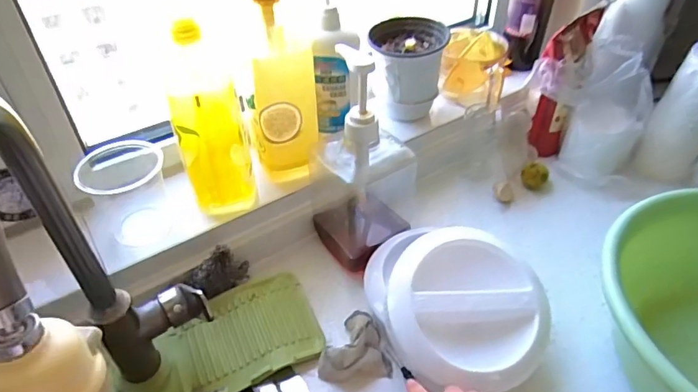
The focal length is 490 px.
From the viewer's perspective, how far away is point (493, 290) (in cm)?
54.8

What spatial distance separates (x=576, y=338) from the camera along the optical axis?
599mm

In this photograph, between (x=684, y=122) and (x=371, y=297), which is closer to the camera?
(x=371, y=297)

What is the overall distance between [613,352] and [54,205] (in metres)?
0.594

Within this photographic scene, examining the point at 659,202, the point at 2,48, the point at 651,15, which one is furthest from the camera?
the point at 651,15

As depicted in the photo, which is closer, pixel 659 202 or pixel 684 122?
pixel 659 202

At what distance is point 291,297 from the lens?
2.041 feet

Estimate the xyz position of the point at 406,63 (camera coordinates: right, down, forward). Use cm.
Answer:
(8.5, -19.4, 72.2)

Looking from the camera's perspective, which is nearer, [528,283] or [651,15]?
[528,283]

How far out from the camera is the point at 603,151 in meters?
0.779

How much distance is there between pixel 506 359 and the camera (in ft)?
1.683

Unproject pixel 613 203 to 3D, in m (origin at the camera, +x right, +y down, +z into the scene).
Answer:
(0.418, 0.012, 0.777)

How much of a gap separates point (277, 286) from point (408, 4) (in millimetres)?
701

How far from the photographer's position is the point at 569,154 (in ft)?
2.648

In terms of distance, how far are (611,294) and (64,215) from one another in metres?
0.505

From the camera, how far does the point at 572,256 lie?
0.705m

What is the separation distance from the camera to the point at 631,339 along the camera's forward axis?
17.97 inches

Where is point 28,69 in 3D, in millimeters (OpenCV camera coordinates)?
(-352, -139, 546)

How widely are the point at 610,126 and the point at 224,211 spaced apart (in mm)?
595

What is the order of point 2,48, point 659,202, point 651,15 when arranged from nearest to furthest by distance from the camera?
point 2,48
point 659,202
point 651,15

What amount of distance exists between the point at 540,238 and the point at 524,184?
10.0cm

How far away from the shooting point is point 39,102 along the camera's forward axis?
1.871 ft

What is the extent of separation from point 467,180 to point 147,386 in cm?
56.0
